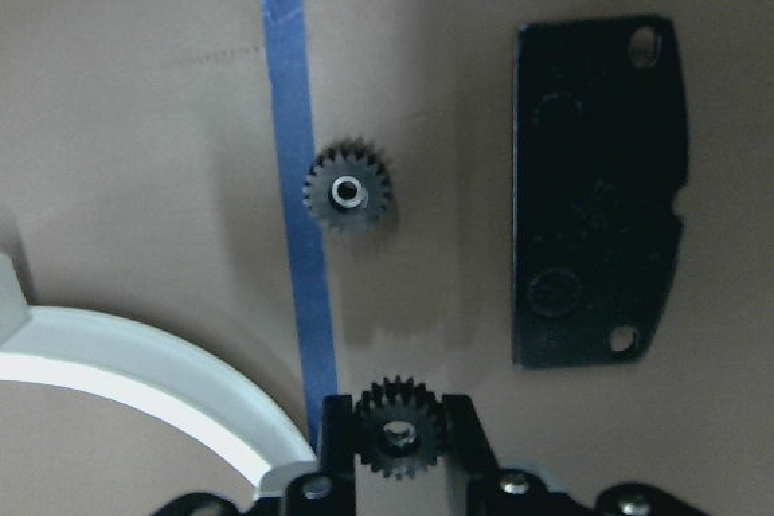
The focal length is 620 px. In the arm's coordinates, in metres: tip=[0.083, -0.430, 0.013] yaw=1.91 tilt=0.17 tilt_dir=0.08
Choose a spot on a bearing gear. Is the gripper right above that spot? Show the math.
Bearing gear: at (398, 441)
Where the gripper would land: (396, 434)
Gap right in the picture: about 0.000 m
Gap up in the picture: about 0.009 m
Picture right, in the arm's axes = (cos(yaw), sin(yaw)) = (cos(1.91), sin(1.91)) = (-0.333, 0.943)
Picture up, in the arm's axes = (-sin(yaw), cos(yaw)) = (-0.943, -0.333)
Move = gap right * picture right + gap up * picture up = 0.000 * (-0.333, 0.943) + 0.009 * (-0.943, -0.333) = (-0.008, -0.003) m
Target = tip + move = (0.083, -0.430) + (-0.008, -0.003) = (0.075, -0.433) m
Length of the move = sqrt((-0.008)^2 + (-0.003)^2) = 0.009 m
Lined up (within 0.02 m)? 0.009 < 0.02, so yes
